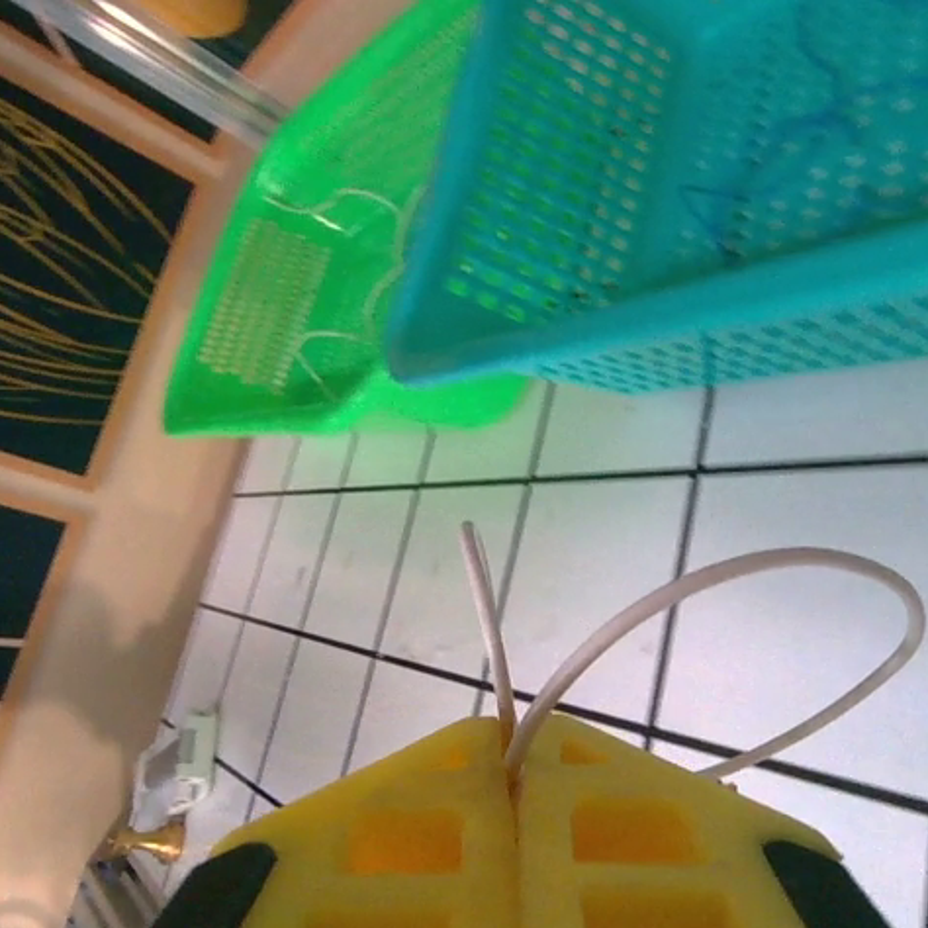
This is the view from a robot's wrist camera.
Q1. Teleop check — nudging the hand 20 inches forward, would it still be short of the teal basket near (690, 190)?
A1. No

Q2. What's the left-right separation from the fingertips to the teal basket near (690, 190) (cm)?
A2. Best guess: 8.5 centimetres to the right.

